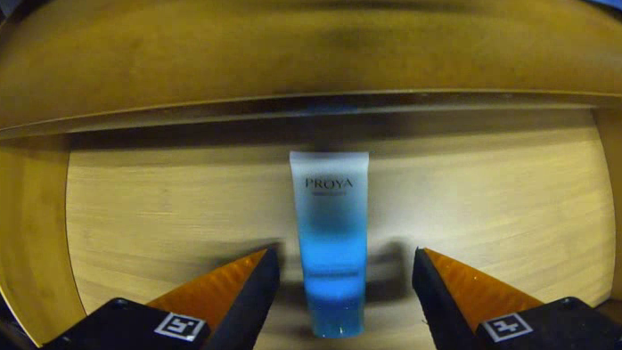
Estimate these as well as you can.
At what distance from the camera does the wooden drawer at (530, 203) appear?
17 centimetres

Is it more than 10 centimetres from the camera to the spot at (282, 217)?
Yes

Depth to the spot at (201, 230), please.
19 centimetres

Depth of the spot at (246, 240) from the viewer?
18 centimetres

Checking: how far is the wooden drawer at (530, 203) from the spot at (282, 217)?
18 centimetres

